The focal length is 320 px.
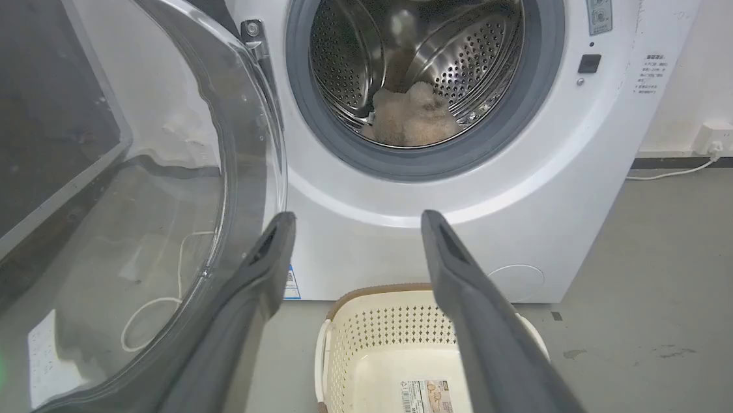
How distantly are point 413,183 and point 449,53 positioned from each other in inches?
15.14

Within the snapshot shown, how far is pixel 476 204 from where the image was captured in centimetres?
51.1

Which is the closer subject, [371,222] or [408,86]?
[371,222]

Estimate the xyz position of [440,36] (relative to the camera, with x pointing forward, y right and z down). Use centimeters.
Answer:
(69.7, 16.4, -37.6)

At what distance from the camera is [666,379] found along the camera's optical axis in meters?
0.533

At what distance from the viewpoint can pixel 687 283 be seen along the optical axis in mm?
683

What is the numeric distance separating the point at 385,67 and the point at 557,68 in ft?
1.460

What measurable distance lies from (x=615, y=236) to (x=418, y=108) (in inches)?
25.38

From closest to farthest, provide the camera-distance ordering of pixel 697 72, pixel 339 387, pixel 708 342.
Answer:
1. pixel 339 387
2. pixel 708 342
3. pixel 697 72

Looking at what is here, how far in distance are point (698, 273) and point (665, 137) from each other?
486 mm

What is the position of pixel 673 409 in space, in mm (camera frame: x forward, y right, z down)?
(494, 499, 330)

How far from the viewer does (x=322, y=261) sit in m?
0.590

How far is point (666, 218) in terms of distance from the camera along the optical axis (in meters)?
0.847

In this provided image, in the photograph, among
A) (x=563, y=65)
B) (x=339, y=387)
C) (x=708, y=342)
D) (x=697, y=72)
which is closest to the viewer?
(x=563, y=65)

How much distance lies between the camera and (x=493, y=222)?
20.18 inches

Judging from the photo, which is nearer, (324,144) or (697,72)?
(324,144)

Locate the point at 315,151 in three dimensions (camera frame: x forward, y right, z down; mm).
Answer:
(473, -77, -81)

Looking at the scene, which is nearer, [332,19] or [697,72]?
[332,19]

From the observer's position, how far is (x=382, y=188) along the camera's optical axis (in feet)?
1.663

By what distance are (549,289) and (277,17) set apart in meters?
0.641

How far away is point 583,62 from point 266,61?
0.388 metres

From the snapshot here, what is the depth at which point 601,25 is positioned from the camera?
354mm

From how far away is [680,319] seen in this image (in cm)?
61.8
